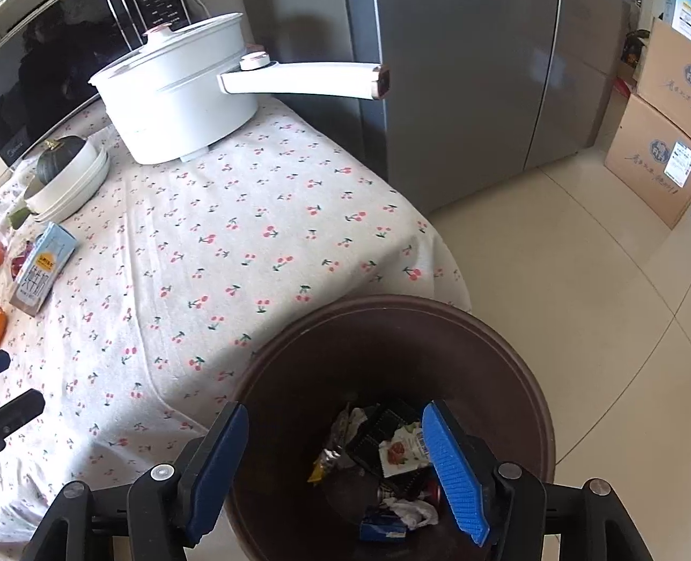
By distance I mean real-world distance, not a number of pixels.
- How far is the spot at pixel (253, 107) to the spot at pixel (242, 275)? Tell me briefly.
- ~31.2 cm
- Where along the depth axis is the spot at pixel (253, 107), counting from the camera? Tell me briefly.
- It's about 43.4 cm away.
- i need the depth for the spot at pixel (242, 275)
Tell me briefly.
- It's about 26.5 cm away.
- Estimate the camera's range to the spot at pixel (181, 466). Tell me briefly.
- About 6.9 cm from the camera.
- Which one is farther, camera-wise: the spot at pixel (324, 290) or the spot at pixel (500, 146)? Tell me briefly.
- It would be the spot at pixel (500, 146).
- What's the camera depth reading for the spot at pixel (620, 322)? Tell me briefly.
- Roughly 51.5 cm.
- Tell me the distance from the viewpoint to the spot at pixel (124, 185). Tell me briefly.
- I'd estimate 40.0 cm.
